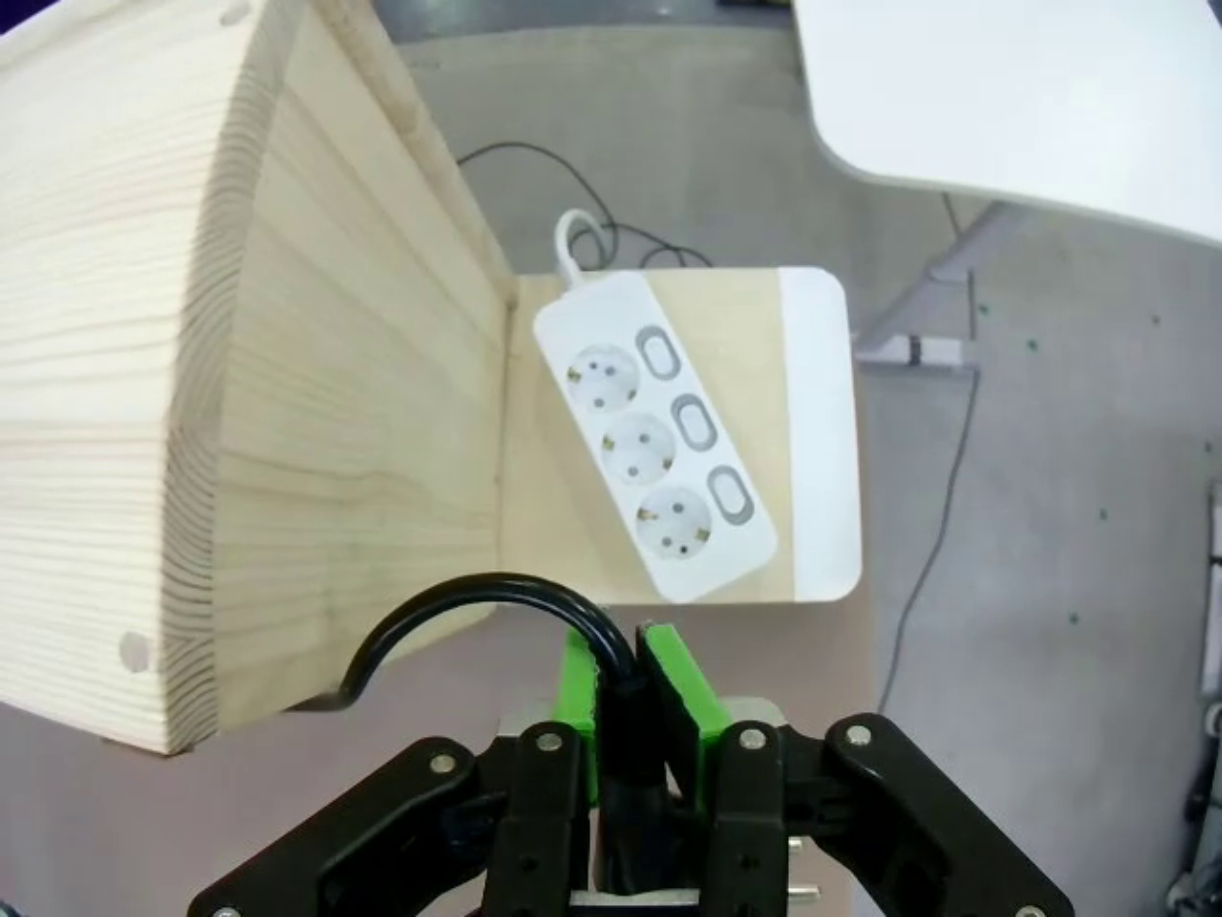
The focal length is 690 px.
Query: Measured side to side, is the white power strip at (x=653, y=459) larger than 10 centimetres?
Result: no
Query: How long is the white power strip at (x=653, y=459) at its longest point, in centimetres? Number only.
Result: 17.4
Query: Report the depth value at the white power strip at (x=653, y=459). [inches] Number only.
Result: 13.7
